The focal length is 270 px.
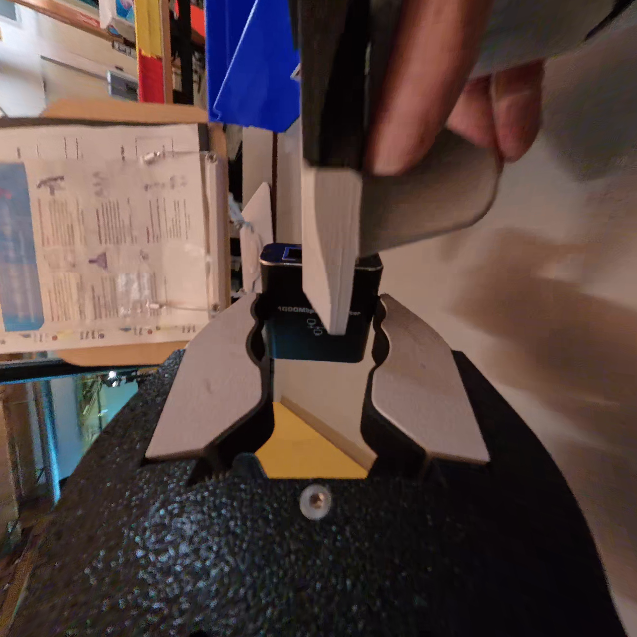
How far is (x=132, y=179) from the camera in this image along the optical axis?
35.0 cm

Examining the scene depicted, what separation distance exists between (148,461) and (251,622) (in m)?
0.038

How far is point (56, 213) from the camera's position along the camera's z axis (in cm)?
34.5

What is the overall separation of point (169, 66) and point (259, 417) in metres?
1.923

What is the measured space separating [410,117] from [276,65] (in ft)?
0.933

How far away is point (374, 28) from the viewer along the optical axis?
0.064 m

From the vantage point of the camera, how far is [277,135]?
1.365 feet

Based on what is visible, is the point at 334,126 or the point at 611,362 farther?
the point at 611,362

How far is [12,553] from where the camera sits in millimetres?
4672

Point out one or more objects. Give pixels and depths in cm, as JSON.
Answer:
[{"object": "black ethernet switch", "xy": [286, 286], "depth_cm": 11.7}, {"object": "blue bin", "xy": [254, 69], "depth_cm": 26.3}]

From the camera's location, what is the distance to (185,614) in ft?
0.122

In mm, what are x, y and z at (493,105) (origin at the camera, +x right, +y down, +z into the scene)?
(74, -90, 112)

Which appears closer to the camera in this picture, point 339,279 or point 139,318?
point 339,279

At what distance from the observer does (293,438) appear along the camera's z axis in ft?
1.064

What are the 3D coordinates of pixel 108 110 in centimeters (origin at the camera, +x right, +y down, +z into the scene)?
(-27.1, -26.8, 34.5)

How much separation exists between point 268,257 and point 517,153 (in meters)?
0.115

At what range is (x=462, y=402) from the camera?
0.072 meters
